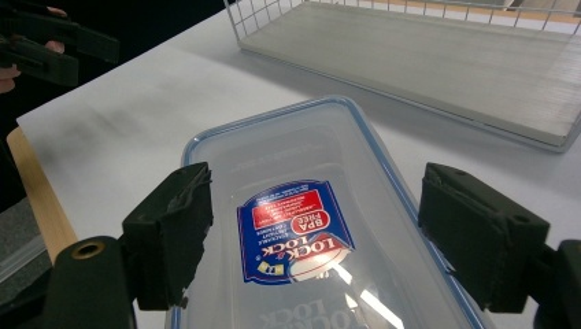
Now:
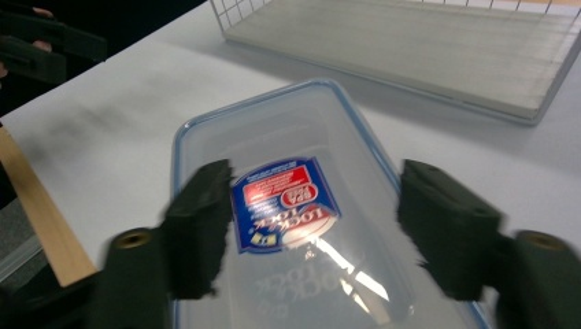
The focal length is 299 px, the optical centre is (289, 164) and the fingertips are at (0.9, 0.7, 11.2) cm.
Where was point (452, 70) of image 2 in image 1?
[474, 90]
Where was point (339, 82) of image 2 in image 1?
[355, 101]
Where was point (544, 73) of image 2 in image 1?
[572, 97]
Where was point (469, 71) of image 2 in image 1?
[491, 93]
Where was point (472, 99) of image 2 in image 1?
[494, 122]
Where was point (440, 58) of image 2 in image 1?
[461, 77]
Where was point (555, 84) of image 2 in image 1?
out of view
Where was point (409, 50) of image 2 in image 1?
[428, 67]
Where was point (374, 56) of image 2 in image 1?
[392, 74]
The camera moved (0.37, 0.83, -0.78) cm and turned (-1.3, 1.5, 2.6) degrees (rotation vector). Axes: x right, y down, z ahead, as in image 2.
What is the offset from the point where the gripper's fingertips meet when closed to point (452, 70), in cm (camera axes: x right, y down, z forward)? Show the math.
Same point in image 1: (474, 90)
Lens distortion: small
With the camera's turn undone = (474, 90) rotated by (1.3, -1.5, -2.6) degrees = (461, 76)
Disparity in x = 461 - 452 = 9 px, too small to triangulate
Depth ~ 28.0 cm
Right of the camera = (x - centre x) * depth / focal length = (452 - 289) * 28.0 / 299 = 15.3 cm
Down from the camera = (y - centre y) * depth / focal length = (70 - 164) * 28.0 / 299 = -8.8 cm
From the fingertips = (right, down, depth) - fingertips = (15.3, -8.8, 28.0) - (0.9, 0.7, 11.2) = (14.4, -9.5, 16.8) cm
Between the fingers? no
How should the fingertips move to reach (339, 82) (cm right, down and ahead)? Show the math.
Same point in image 1: (355, 101)
Lens distortion: small
With the camera's turn undone = (355, 101) rotated by (1.3, -1.5, -2.6) degrees = (344, 91)
Disparity in y = 91 - 82 = 9 px, too small to triangulate
Depth ~ 32.2 cm
Right of the camera = (x - centre x) * depth / focal length = (339 - 289) * 32.2 / 299 = 5.4 cm
Down from the camera = (y - centre y) * depth / focal length = (82 - 164) * 32.2 / 299 = -8.8 cm
From the fingertips = (right, down, depth) - fingertips = (5.4, -8.8, 32.2) - (0.9, 0.7, 11.2) = (4.5, -9.5, 21.0) cm
Between the fingers? no
